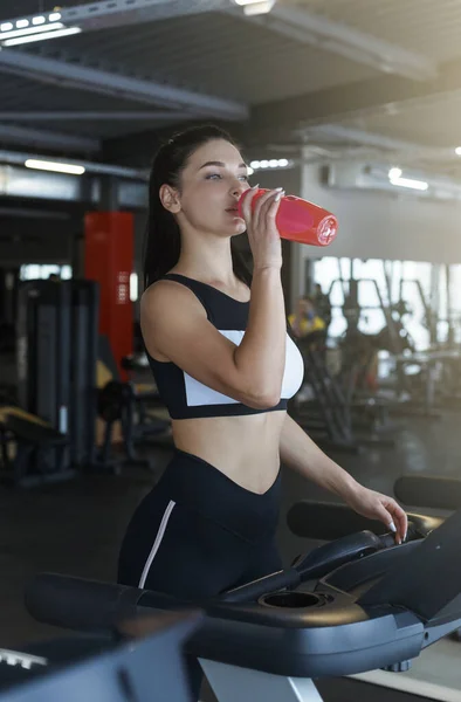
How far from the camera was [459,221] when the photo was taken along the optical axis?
14.5 metres

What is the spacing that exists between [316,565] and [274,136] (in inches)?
283

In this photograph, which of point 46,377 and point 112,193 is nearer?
point 46,377

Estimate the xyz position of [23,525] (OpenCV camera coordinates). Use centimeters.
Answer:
(-111, 94, 490)

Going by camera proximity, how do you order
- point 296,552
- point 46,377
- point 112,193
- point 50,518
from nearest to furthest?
point 296,552 → point 50,518 → point 46,377 → point 112,193

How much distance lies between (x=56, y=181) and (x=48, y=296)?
199 inches

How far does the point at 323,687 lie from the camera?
274cm

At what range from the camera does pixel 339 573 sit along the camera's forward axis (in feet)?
3.72

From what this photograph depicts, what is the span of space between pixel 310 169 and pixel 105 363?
4.51 m

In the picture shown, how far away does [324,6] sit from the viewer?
17.3 feet

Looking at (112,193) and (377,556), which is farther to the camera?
(112,193)

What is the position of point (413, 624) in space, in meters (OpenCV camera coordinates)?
(0.21, 0.31, 1.04)

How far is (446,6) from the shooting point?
5258mm

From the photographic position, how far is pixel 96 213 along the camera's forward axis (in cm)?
1107

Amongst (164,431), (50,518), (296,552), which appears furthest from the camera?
(164,431)

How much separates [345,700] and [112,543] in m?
2.11

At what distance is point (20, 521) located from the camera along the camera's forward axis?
5.00m

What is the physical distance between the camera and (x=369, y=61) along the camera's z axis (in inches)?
248

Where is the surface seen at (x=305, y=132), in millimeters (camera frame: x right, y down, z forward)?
(731, -2115, 8844)

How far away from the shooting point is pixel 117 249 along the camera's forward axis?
10.9m

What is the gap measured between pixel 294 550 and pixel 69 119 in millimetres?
5968

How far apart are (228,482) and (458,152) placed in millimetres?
7890

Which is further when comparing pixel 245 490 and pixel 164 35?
pixel 164 35
